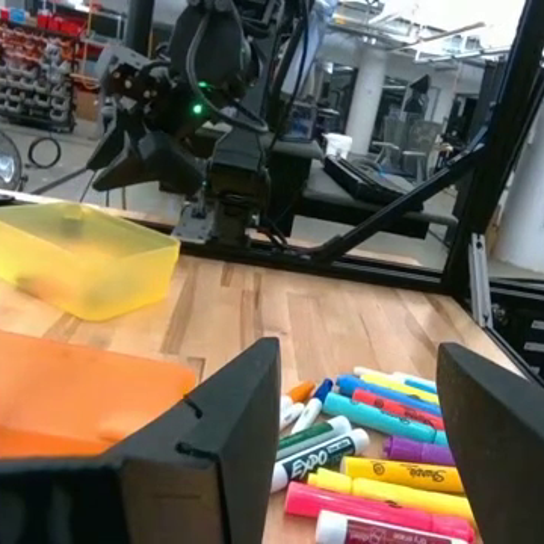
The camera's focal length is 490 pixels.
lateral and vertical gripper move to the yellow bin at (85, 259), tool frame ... 23.3 centimeters left, 8.6 centimeters down
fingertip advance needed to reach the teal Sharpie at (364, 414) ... 24.3 centimeters
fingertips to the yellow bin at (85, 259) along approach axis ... 34.0 centimeters
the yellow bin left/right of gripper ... left
